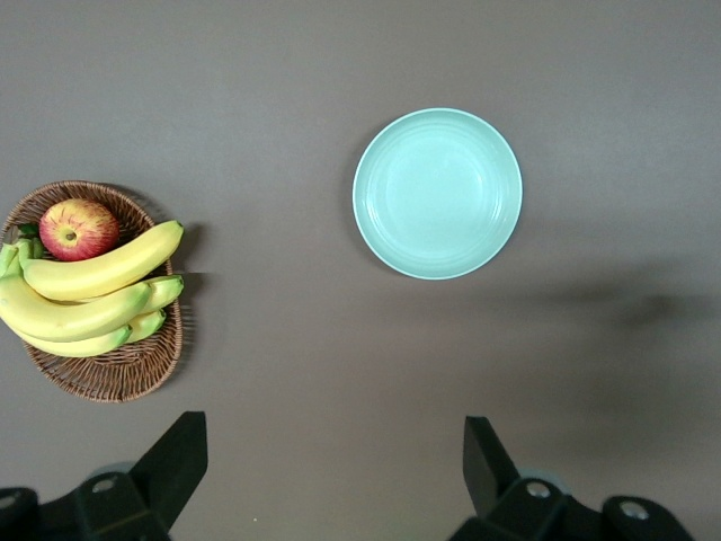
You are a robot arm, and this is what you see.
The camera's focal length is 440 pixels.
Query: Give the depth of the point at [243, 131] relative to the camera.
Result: ~20.4 in.
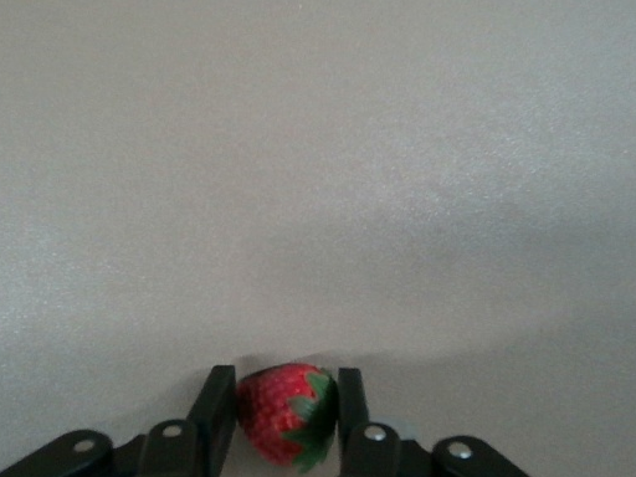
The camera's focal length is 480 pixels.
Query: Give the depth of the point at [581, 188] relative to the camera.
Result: ~7.4 in.
